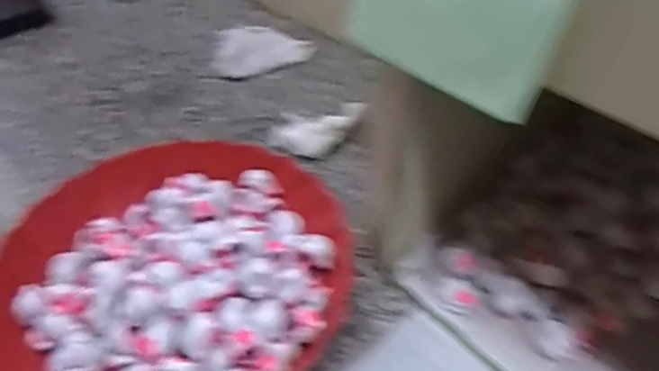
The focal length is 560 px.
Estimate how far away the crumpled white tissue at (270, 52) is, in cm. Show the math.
Endpoints: (210, 62), (316, 47)
Actual size: about 12.7 cm
Size in pixels = sqrt((316 - 210)^2 + (62 - 47)^2) = 107 px
Depth = focal length * actual size / size in pixels = 560 * 12.7 / 107 = 66.5 cm
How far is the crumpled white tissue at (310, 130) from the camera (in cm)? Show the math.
Endpoints: (267, 137), (361, 121)
Actual size: about 9.1 cm
Size in pixels = sqrt((361 - 267)^2 + (137 - 121)^2) = 95 px
Depth = focal length * actual size / size in pixels = 560 * 9.1 / 95 = 53.6 cm
